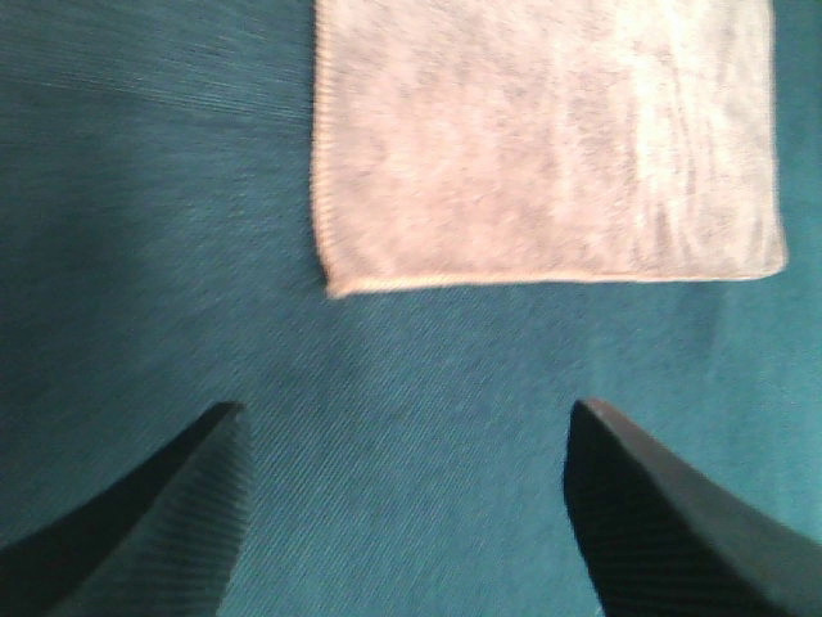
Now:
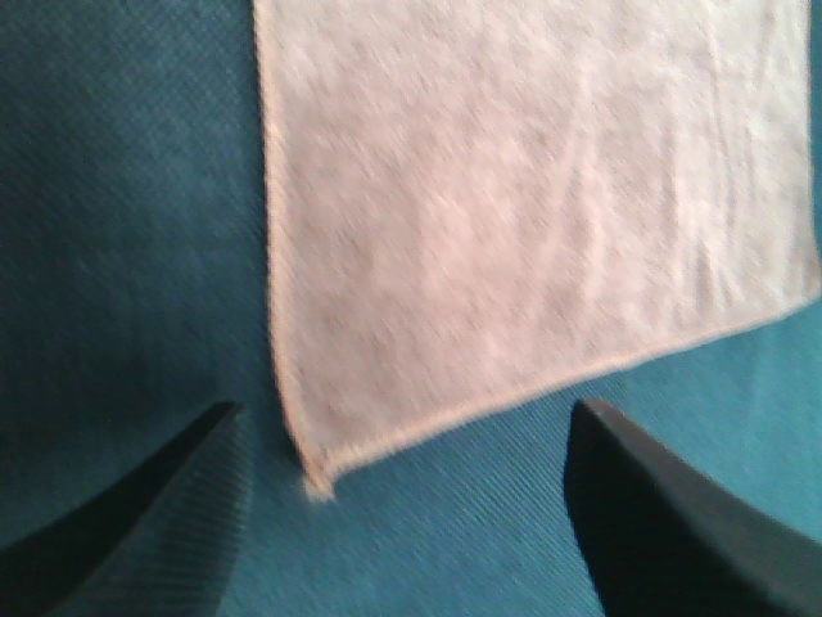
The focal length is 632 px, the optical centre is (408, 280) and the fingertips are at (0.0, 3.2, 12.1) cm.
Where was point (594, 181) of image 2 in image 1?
[564, 134]
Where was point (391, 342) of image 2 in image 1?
[398, 214]
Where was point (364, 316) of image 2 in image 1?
[379, 191]
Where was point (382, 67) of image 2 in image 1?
[400, 25]
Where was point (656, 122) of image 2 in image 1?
[621, 99]
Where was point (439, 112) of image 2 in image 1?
[441, 62]
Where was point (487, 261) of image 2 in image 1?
[473, 174]
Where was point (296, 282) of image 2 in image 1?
[332, 156]
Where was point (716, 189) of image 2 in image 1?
[676, 161]
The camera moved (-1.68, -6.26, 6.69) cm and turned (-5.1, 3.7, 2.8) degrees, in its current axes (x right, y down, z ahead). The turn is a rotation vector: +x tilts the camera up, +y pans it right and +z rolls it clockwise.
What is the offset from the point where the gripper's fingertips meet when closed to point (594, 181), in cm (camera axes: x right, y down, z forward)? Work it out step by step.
In image 1: (564, 134)
Lens distortion: small
With the camera's turn undone = (564, 134) rotated by (5.1, -3.7, -2.8) degrees = (516, 69)
Disparity in y = 69 − 181 = -112 px
Pixels from centre = 69 − 280 = -211 px
Depth = (focal length × move down − pixels from centre × move ahead) ÷ disparity = (632 × (-6.26) − (-211) × 6.69) ÷ (-112) = (-3956.32 − (-1411.59)) ÷ (-112) = -2544.73 ÷ (-112) = 22.7 cm
Right of the camera = (x − centre x) × depth ÷ focal length = (594 − 408) × 22.7 ÷ 632 = 6.7 cm
Down from the camera = (y − centre y) × depth ÷ focal length = (181 − 280) × 22.7 ÷ 632 = -3.6 cm
From the fingertips = (right, down, depth) − fingertips = (6.7, -3.6, 22.7) − (0.0, 3.2, 12.1) = (6.7, -6.8, 10.6) cm
Would closing now pinch that exact spot? no
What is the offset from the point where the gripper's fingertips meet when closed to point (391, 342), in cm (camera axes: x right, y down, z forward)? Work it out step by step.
In image 1: (398, 214)
Lens distortion: small
With the camera's turn undone = (398, 214) rotated by (5.1, -3.7, -2.8) degrees = (352, 158)
Disparity in y = 158 − 342 = -184 px
Pixels from centre = 158 − 280 = -122 px
Depth = (focal length × move down − pixels from centre × move ahead) ÷ disparity = (632 × (-6.26) − (-122) × 6.69) ÷ (-184) = (-3956.32 − (-816.18)) ÷ (-184) = -3140.14 ÷ (-184) = 17.1 cm
Right of the camera = (x − centre x) × depth ÷ focal length = (391 − 408) × 17.1 ÷ 632 = -0.5 cm
Down from the camera = (y − centre y) × depth ÷ focal length = (342 − 280) × 17.1 ÷ 632 = 1.7 cm
From the fingertips = (right, down, depth) − fingertips = (-0.5, 1.7, 17.1) − (0.0, 3.2, 12.1) = (-0.5, -1.5, 5.0) cm
Would closing now pinch that exact spot? no
